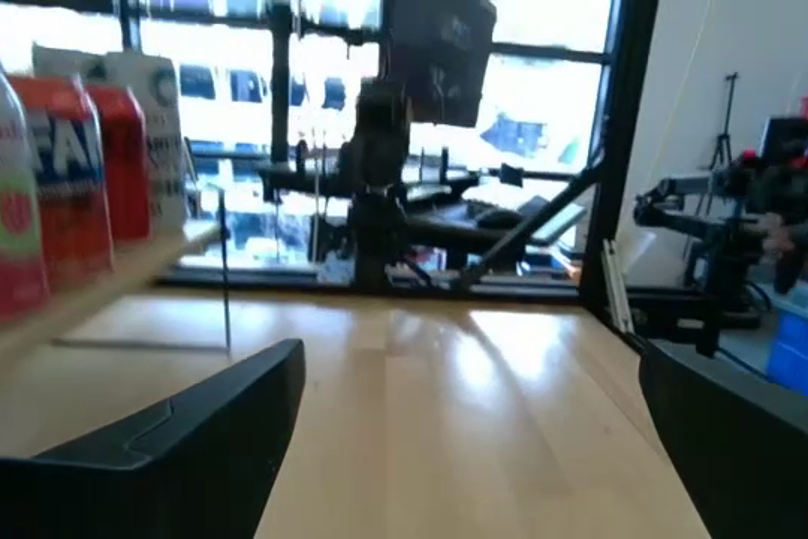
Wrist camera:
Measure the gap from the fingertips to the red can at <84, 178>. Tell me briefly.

The distance from the fingertips to the red can at <84, 178> is 28.1 centimetres.

